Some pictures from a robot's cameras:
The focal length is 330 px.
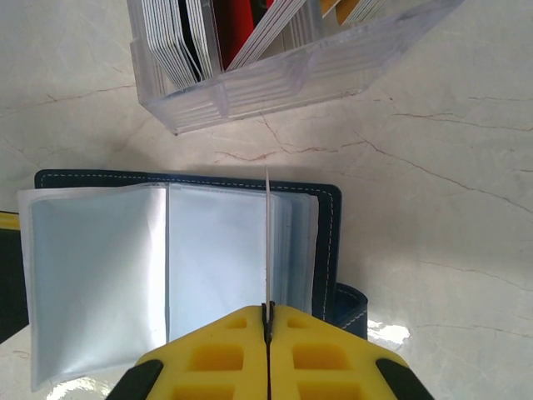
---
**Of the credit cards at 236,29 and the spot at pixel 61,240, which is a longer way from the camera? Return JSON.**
{"estimate": "spot at pixel 61,240"}

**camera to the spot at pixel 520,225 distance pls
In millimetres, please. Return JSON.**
{"estimate_mm": 126}

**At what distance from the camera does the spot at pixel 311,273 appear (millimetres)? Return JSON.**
{"estimate_mm": 129}

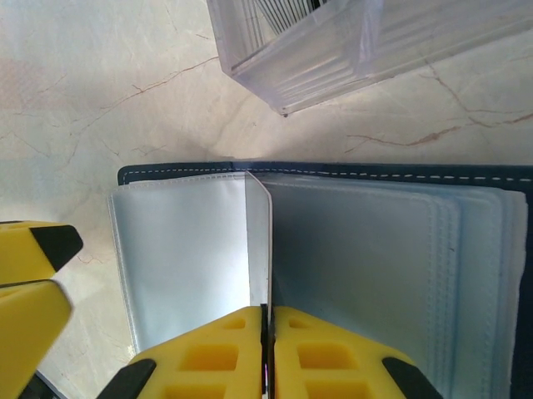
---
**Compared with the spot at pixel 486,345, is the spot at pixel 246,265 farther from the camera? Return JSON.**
{"estimate": true}

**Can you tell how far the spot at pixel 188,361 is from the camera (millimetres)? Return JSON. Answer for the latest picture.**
{"estimate_mm": 67}

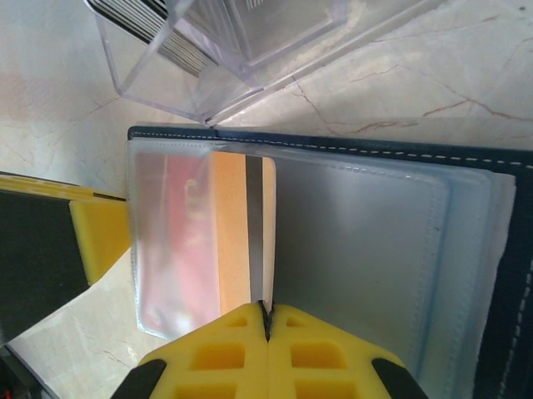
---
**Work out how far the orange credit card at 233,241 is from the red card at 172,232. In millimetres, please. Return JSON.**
{"estimate_mm": 34}

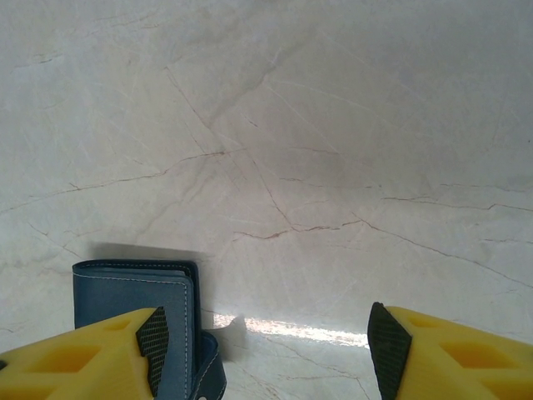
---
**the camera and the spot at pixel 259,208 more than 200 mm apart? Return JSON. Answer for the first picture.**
{"estimate": false}

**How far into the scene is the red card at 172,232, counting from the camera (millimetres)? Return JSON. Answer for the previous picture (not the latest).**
{"estimate_mm": 139}

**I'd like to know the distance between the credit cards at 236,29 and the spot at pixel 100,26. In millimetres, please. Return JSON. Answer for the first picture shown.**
{"estimate_mm": 105}

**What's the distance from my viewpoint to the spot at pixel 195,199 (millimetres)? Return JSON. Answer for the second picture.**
{"estimate_mm": 125}

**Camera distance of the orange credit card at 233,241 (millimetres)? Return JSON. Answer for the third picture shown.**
{"estimate_mm": 120}

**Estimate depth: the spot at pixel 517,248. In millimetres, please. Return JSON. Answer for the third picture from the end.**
{"estimate_mm": 68}

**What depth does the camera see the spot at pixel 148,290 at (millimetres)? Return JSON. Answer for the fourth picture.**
{"estimate_mm": 179}

